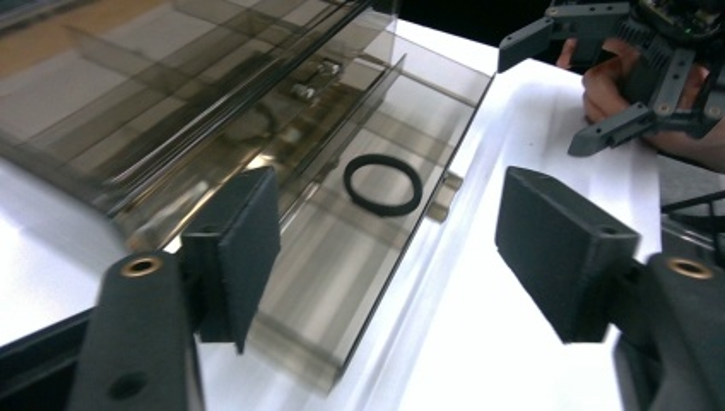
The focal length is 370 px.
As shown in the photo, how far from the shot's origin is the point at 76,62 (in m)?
0.200

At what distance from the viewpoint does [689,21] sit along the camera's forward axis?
0.222 meters

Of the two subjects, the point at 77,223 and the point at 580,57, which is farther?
the point at 580,57

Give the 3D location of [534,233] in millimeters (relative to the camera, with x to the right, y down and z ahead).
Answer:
(43, 7, 92)

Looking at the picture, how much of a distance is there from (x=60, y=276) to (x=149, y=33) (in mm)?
152

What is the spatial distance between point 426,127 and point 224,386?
0.235 m

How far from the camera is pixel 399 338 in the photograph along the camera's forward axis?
19.9 cm

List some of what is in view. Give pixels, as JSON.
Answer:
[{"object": "black ring", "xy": [382, 184]}]

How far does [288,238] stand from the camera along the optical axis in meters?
0.231

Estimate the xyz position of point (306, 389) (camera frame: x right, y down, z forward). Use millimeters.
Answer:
(-27, 89, 179)

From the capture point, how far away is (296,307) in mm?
204

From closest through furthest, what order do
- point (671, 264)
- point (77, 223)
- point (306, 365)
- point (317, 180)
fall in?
point (671, 264), point (77, 223), point (306, 365), point (317, 180)

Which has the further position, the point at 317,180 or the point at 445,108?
the point at 445,108

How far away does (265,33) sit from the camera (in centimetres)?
23.8

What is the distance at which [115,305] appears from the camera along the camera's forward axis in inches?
2.41

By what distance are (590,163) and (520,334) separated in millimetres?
171

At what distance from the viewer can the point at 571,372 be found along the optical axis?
19.6cm

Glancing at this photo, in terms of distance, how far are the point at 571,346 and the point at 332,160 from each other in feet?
0.610
